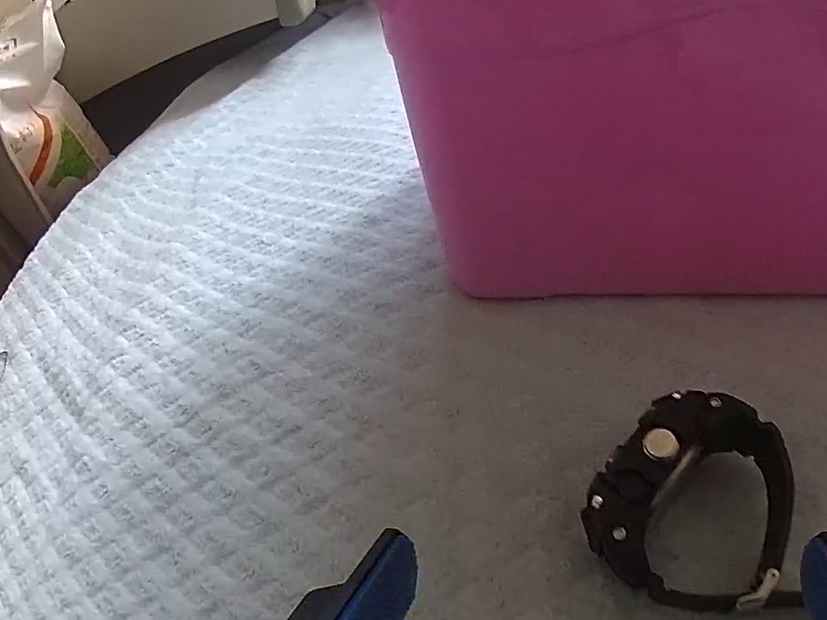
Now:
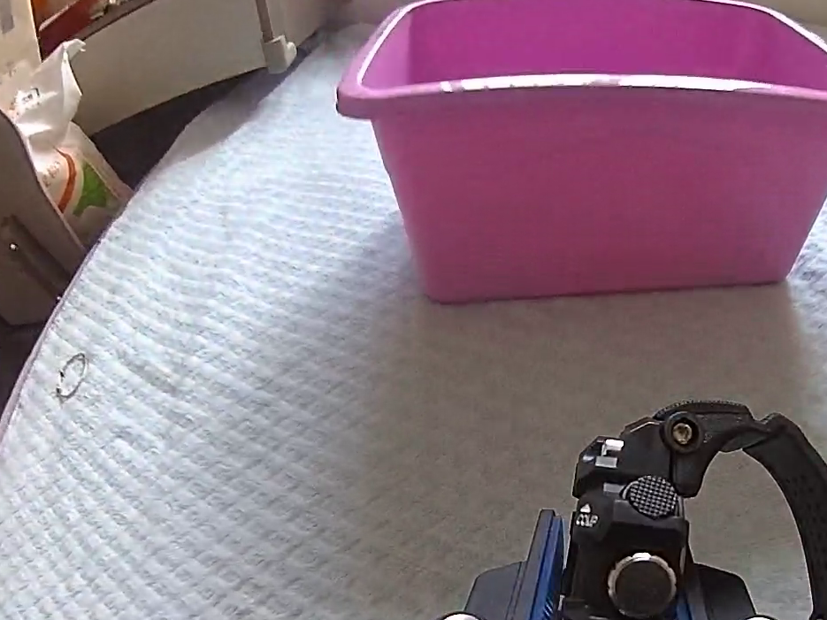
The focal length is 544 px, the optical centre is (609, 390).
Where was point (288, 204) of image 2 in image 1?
[275, 163]
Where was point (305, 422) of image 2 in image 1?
[236, 491]
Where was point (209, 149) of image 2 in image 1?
[201, 110]
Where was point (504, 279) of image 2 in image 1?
[587, 259]
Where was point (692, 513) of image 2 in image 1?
out of view
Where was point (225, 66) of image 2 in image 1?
[232, 19]
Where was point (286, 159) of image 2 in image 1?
[285, 115]
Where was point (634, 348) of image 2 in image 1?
[804, 389]
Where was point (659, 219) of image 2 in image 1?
out of view
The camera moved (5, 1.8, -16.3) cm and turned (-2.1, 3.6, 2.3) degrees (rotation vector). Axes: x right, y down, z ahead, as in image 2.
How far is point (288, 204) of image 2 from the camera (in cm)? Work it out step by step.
In image 1: (275, 163)
Lens distortion: too large to triangulate
Depth ≈ 47.7 cm
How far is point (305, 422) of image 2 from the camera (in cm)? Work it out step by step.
In image 1: (236, 491)
Lens distortion: too large to triangulate
Depth ≈ 33.2 cm
